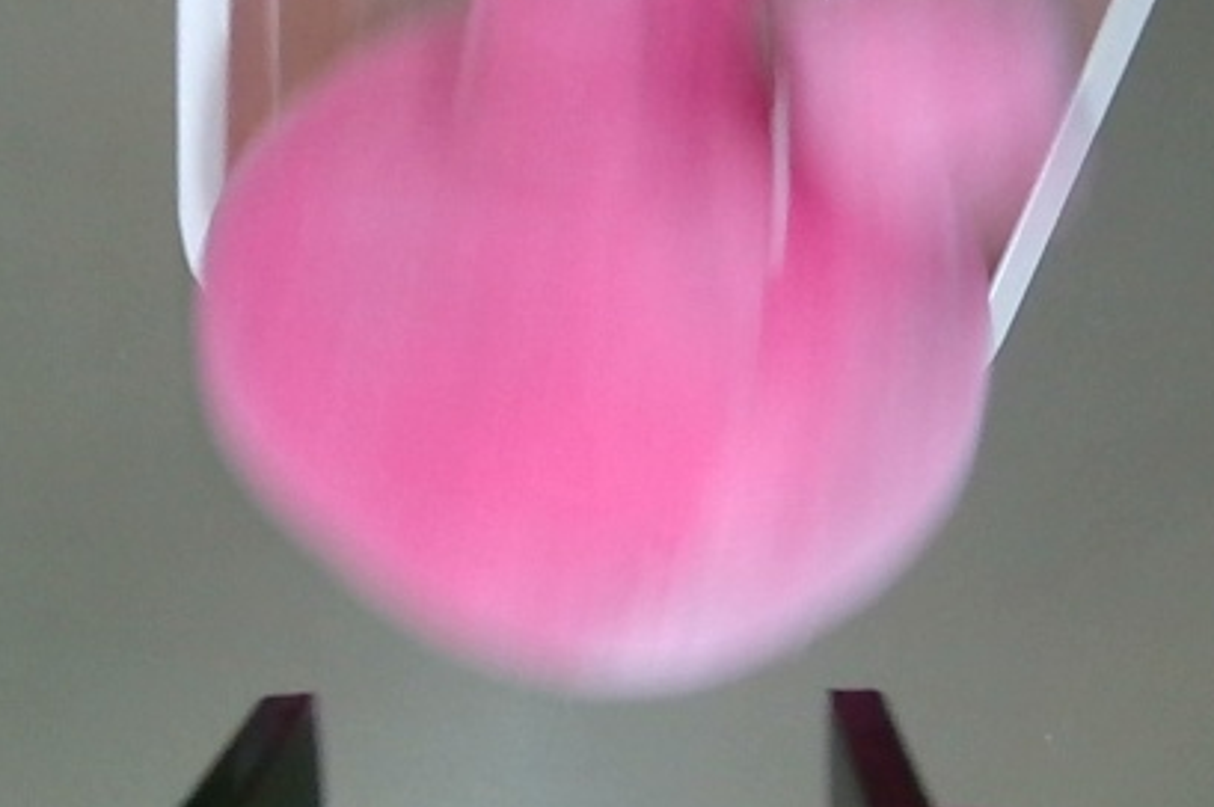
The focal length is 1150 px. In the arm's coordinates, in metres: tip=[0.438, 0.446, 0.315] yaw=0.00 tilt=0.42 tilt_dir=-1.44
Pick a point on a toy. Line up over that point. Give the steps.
Toy: at (598, 363)
Where the gripper would land: (565, 395)
Error right in the image ≈ 0.007 m
Error up in the image ≈ 0.005 m
Image right, in the arm's axes = (cos(yaw), sin(yaw)) = (cos(0.00), sin(0.00)) = (1.000, 0.000)
Image up, in the arm's axes = (-sin(yaw), cos(yaw)) = (0.000, 1.000)
Move = error right × image right + error up × image up = 0.007 × (1.000, 0.000) + 0.005 × (0.000, 1.000) = (0.007, 0.005) m
New position = tip + move = (0.438, 0.446) + (0.007, 0.005) = (0.445, 0.451) m
Length of the move = √(0.007² + 0.005²) = 0.009 m
Lined up already (within 0.02 m)? 0.009 < 0.02, so yes
